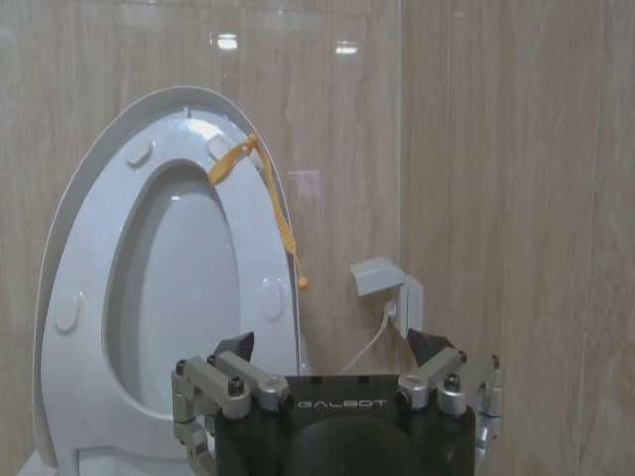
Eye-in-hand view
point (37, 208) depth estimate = 73.8 cm
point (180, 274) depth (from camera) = 54.7 cm
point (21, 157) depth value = 73.4 cm
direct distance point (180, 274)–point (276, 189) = 20.1 cm
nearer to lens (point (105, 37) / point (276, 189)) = Point (276, 189)
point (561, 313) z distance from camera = 36.0 cm
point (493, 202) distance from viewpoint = 48.0 cm
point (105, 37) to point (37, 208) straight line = 34.5 cm
